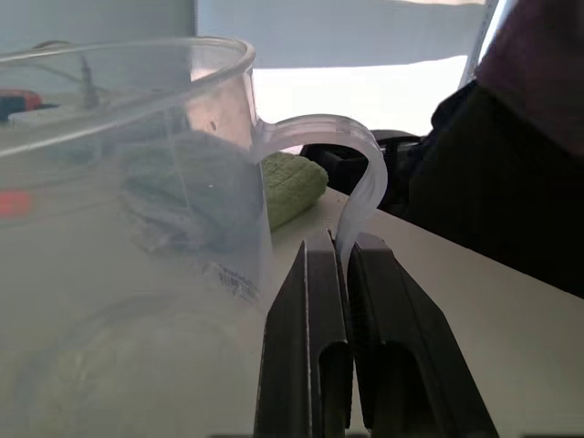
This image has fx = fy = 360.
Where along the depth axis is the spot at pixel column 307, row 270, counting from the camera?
7 centimeters

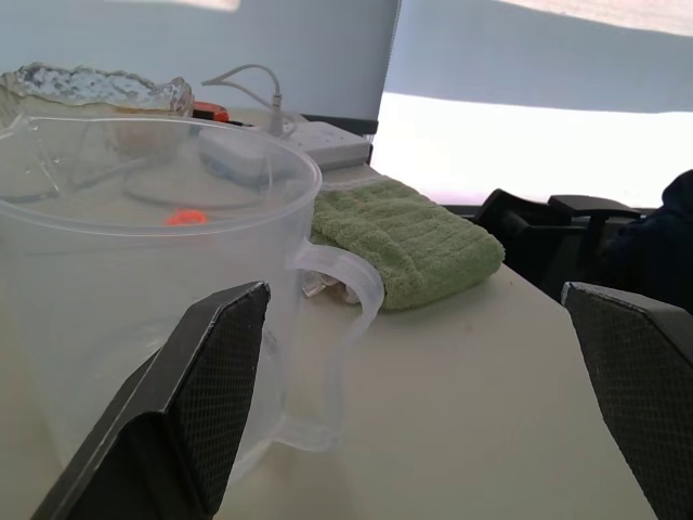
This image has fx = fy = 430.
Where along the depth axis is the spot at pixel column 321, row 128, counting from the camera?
53 centimeters

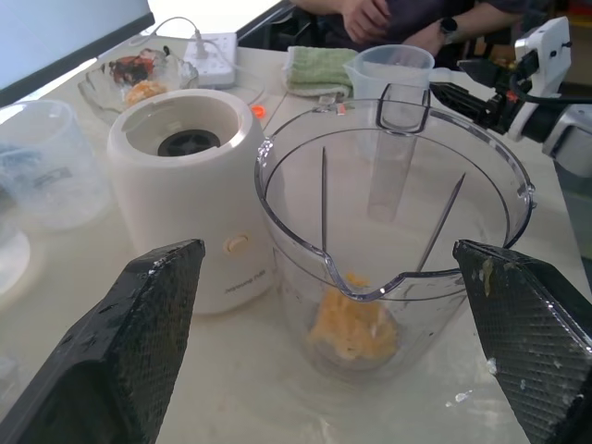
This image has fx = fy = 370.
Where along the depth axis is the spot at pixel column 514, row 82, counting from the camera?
34 centimeters

